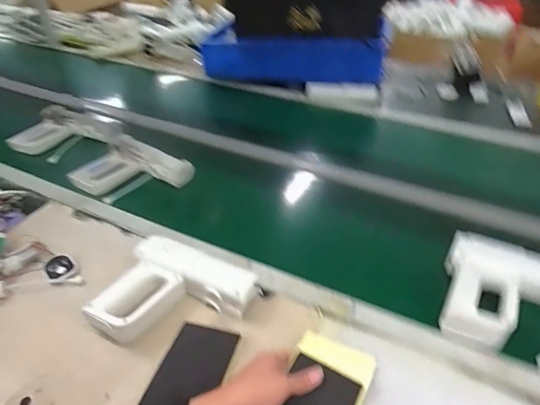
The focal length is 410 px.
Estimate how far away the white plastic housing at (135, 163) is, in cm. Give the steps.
Endpoints: (73, 185), (186, 160)
Actual size ≈ 26.3 cm
Size in pixels = sqrt((186 - 73)^2 + (185 - 160)^2) = 116 px
Depth = focal length * actual size / size in pixels = 410 * 26.3 / 116 = 93.0 cm
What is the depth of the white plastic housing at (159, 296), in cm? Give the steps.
Endpoints: (82, 312), (254, 273)
Actual size ≈ 26.9 cm
Size in pixels = sqrt((254 - 82)^2 + (312 - 273)^2) = 176 px
Depth = focal length * actual size / size in pixels = 410 * 26.9 / 176 = 62.7 cm
